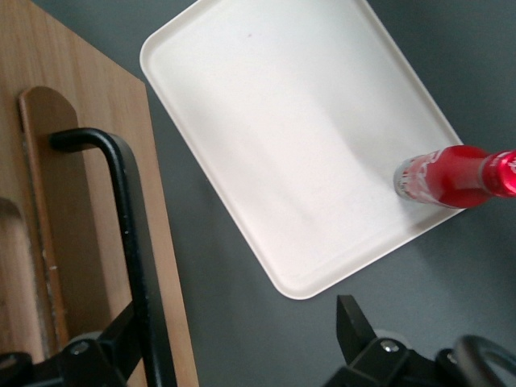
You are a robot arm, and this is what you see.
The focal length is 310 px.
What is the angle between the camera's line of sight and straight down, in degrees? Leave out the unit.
9
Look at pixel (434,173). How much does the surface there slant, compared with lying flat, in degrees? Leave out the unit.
78
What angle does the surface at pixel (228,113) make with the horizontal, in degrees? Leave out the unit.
1
